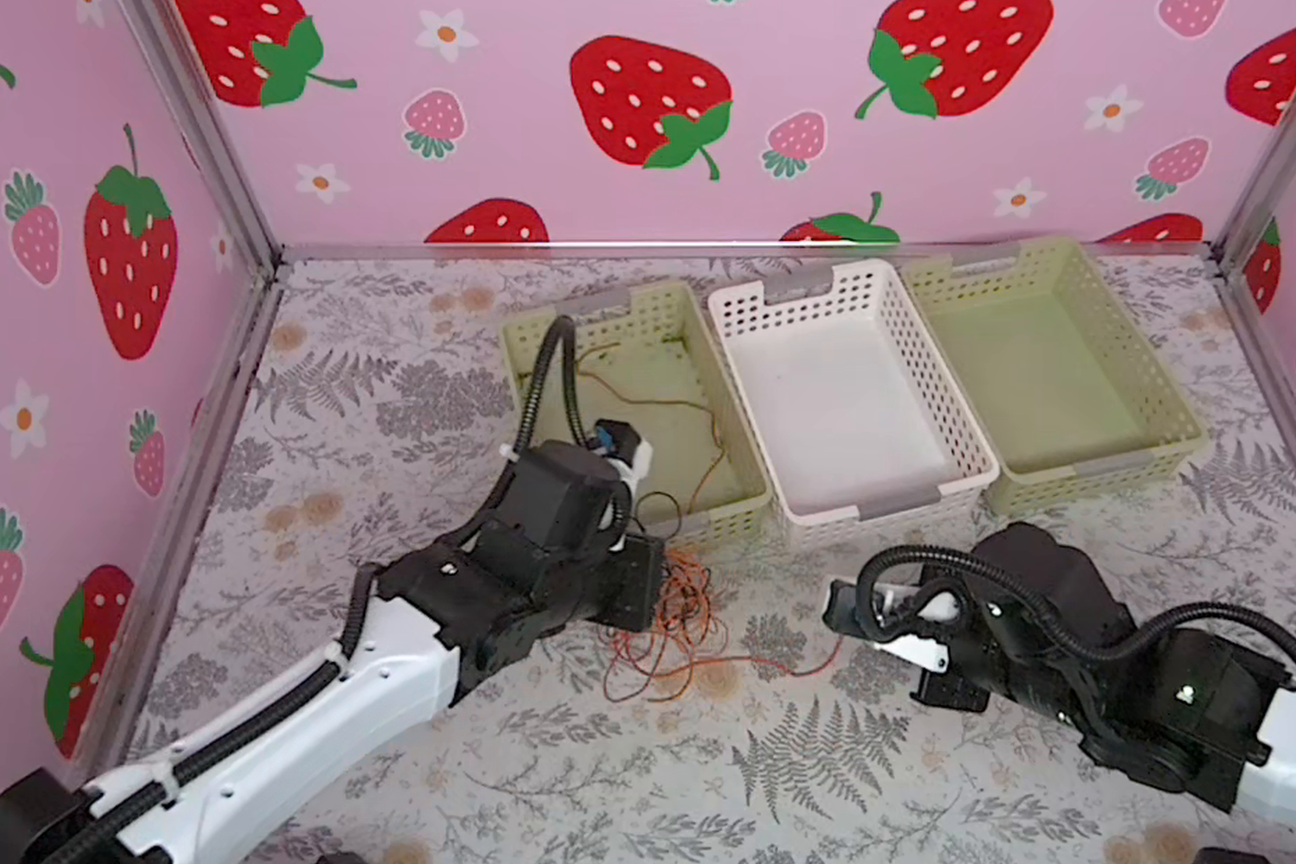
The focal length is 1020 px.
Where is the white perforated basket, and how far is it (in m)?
(838, 390), 1.090 m
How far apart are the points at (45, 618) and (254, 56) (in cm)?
57.8
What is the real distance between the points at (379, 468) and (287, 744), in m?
0.583
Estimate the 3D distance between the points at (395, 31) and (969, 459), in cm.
72.6
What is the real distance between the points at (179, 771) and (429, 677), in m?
0.130
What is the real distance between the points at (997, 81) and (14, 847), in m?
1.036
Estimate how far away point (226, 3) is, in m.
1.013
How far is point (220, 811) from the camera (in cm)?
44.8
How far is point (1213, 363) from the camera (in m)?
1.133
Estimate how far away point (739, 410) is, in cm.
99.1
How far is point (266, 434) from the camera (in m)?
1.070
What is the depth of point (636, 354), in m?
1.131
